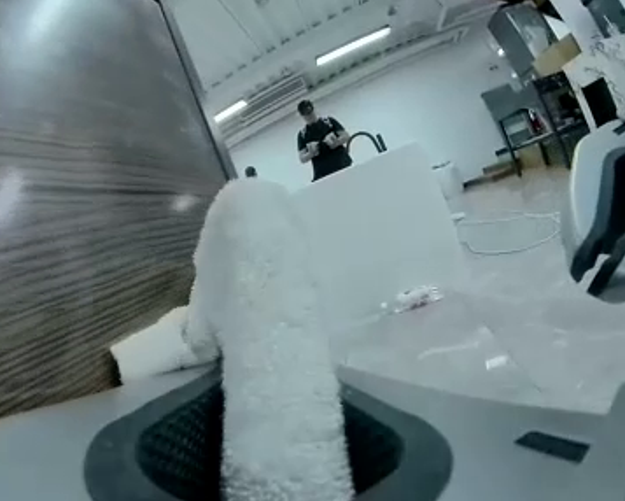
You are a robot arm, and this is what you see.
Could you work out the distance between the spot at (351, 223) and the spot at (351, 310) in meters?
~0.38m
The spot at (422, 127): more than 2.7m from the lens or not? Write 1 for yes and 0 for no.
1
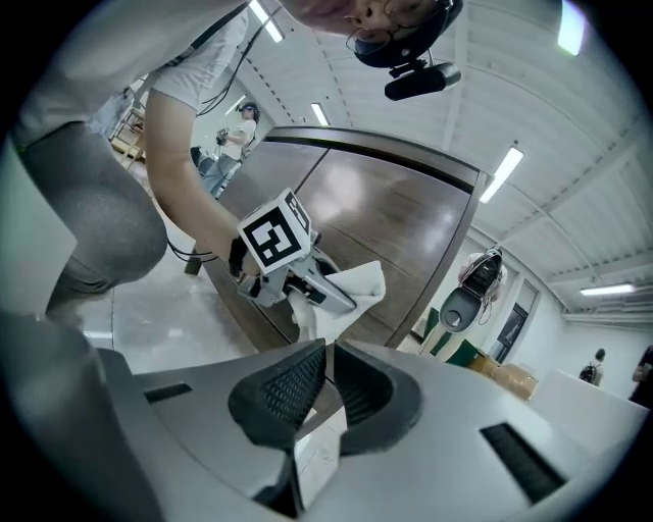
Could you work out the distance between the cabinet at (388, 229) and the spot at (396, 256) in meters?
~0.06m
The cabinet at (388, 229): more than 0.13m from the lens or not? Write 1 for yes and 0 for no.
1
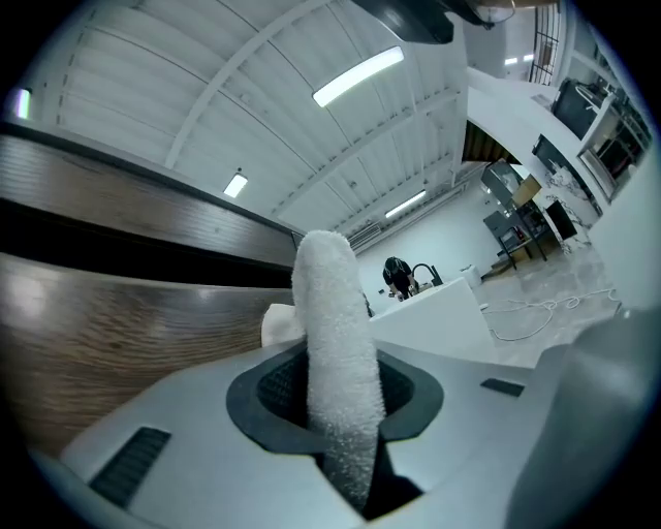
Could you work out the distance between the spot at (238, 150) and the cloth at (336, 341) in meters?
~2.75m
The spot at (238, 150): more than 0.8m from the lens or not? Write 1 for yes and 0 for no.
1
